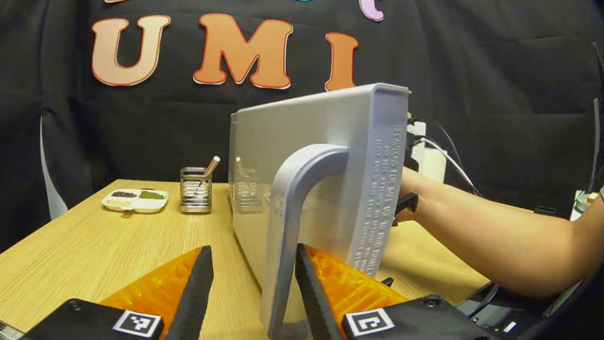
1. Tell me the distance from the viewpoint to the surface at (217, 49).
~30.6 inches
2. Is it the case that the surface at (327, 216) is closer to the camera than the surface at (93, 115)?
yep
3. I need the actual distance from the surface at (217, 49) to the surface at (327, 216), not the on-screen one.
~34.1 inches
